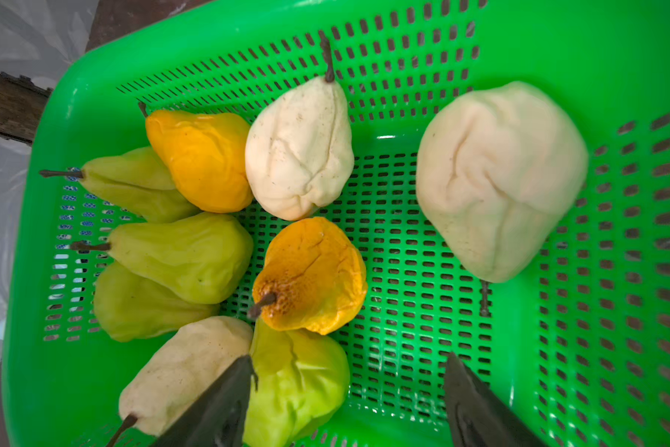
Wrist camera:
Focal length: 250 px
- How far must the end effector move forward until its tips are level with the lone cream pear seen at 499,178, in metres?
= 0.043
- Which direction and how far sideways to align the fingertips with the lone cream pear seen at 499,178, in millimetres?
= right: 65
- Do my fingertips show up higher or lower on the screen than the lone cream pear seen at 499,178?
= lower
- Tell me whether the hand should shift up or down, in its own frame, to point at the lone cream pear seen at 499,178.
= up
